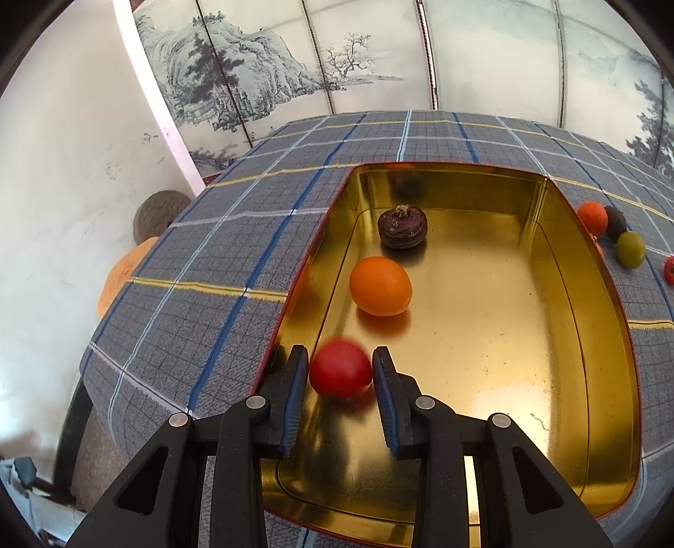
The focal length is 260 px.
(1) The point at (286,451) vs the point at (314,244), which is nearer the lens?
Solution: Measured from the camera, the closer of the point at (286,451) and the point at (314,244) is the point at (286,451).
(2) The point at (314,244) to the point at (499,345), how far (cm)?
Solution: From the point at (314,244) to the point at (499,345) it is 12.4 cm.
(3) For the point at (271,201) and the point at (257,159), whose distance to the camera is larger?
Solution: Given the point at (271,201) and the point at (257,159), the farther one from the lens is the point at (257,159).
(4) From this vantage point, how far off is the point at (250,225) (cm)?
Solution: The image puts the point at (250,225) at a depth of 26.8 cm.
(5) Report the depth value at the point at (499,345). I need it in cm.
Solution: The distance between the lens and the point at (499,345) is 12.9 cm.
